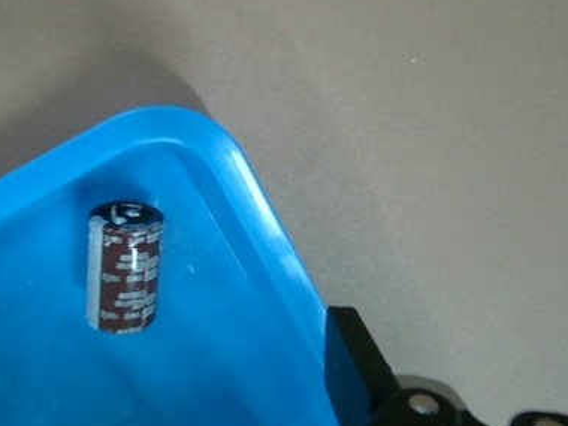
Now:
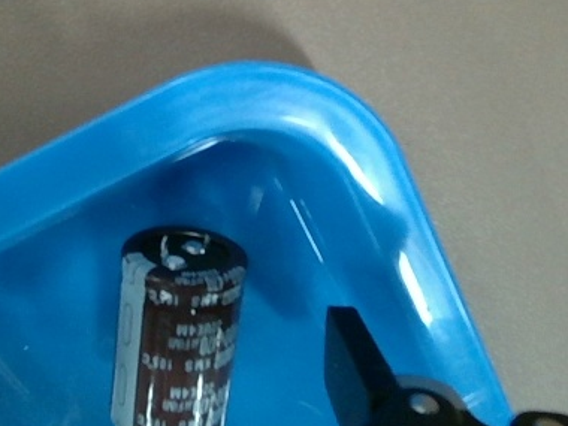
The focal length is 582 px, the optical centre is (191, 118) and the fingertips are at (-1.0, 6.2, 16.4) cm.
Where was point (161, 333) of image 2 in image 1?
[112, 260]
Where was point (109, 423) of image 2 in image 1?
[84, 320]
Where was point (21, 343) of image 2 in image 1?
[24, 279]
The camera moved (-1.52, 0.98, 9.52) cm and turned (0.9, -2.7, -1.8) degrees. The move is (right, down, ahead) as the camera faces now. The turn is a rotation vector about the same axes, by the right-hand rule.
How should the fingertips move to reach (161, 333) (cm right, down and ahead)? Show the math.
Same point in image 1: (112, 260)
Lens distortion: small
Without the rotation = (112, 260) rotated by (-0.9, 2.7, 1.8) degrees = (135, 267)
Parallax in y = 267 - 333 = -66 px
Pixels from centre = 267 - 118 = 149 px
Depth = (focal length * move down - pixels from centre * move ahead) / parallax = (582 * 0.98 - 149 * 9.52) / (-66) = (570.36 - 1418.48) / (-66) = -848.12 / (-66) = 12.9 cm
Right of the camera = (x - centre x) * depth / focal length = (161 - 191) * 12.9 / 582 = -0.7 cm
Down from the camera = (y - centre y) * depth / focal length = (333 - 118) * 12.9 / 582 = 4.8 cm
From the fingertips = (right, down, depth) - fingertips = (-0.7, 4.8, 12.9) - (-1.0, 6.2, 16.4) = (0.3, -1.4, -3.5) cm
Would the fingertips close on that exact spot? maybe
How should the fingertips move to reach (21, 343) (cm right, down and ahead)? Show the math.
Same point in image 1: (24, 279)
Lens distortion: small
Without the rotation = (24, 279) rotated by (-0.9, 2.7, 1.8) degrees = (48, 282)
Parallax in y = 282 - 343 = -61 px
Pixels from centre = 282 - 118 = 164 px
Depth = (focal length * move down - pixels from centre * move ahead) / parallax = (582 * 0.98 - 164 * 9.52) / (-61) = (570.36 - 1561.28) / (-61) = -990.92 / (-61) = 16.2 cm
Right of the camera = (x - centre x) * depth / focal length = (21 - 191) * 16.2 / 582 = -4.7 cm
Down from the camera = (y - centre y) * depth / focal length = (343 - 118) * 16.2 / 582 = 6.3 cm
From the fingertips = (right, down, depth) - fingertips = (-4.7, 6.3, 16.2) - (-1.0, 6.2, 16.4) = (-3.7, 0.1, -0.2) cm
Would the fingertips close on that exact spot? maybe
